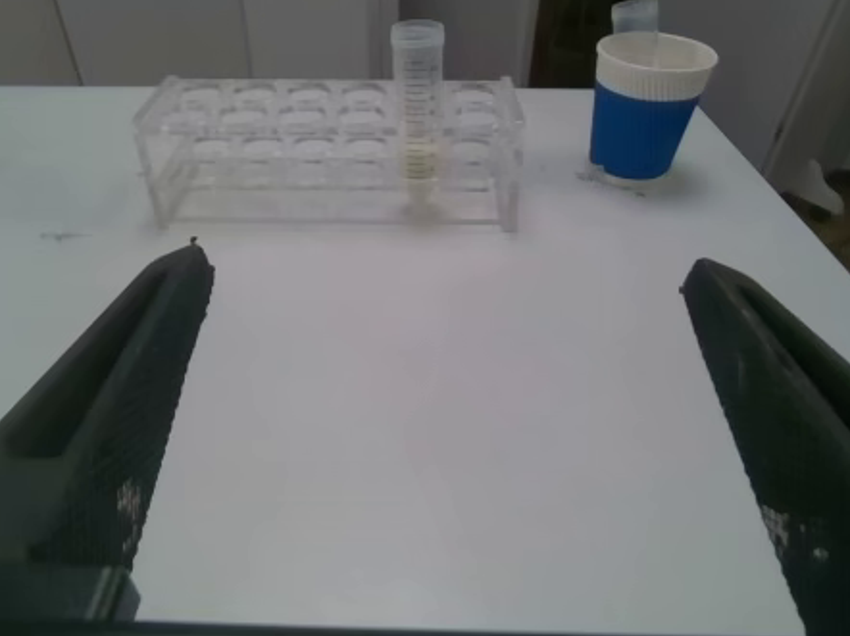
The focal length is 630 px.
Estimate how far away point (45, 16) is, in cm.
131.5
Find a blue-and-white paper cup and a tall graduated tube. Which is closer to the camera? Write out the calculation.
Blue-and-white paper cup: at (654, 64), depth ≈ 43.5 cm
Tall graduated tube: at (414, 33), depth ≈ 36.0 cm
Comparison: 36.0 < 43.5
Closer: tall graduated tube
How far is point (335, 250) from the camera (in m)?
0.393
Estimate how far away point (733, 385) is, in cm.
10.4
